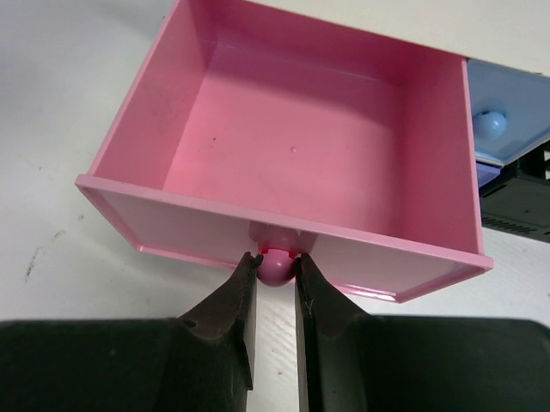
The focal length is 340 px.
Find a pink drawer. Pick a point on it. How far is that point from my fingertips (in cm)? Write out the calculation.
Where the fingertips would meet: at (274, 261), depth ~ 14.9 cm
Pink drawer: at (264, 118), depth ~ 21.9 cm
Forward = object depth - fingertip depth = 21.9 - 14.9 = 7.0 cm
Right of the fingertips ~ -0.8 cm
Down from the fingertips ~ -8.2 cm
Straight-line distance = sqrt(forward**2 + right**2 + down**2) = sqrt(7.0**2 + (-0.8)**2 + (-8.2)**2) = 10.8 cm
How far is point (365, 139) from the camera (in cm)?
22.0
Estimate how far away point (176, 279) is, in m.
0.27
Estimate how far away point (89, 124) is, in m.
0.31
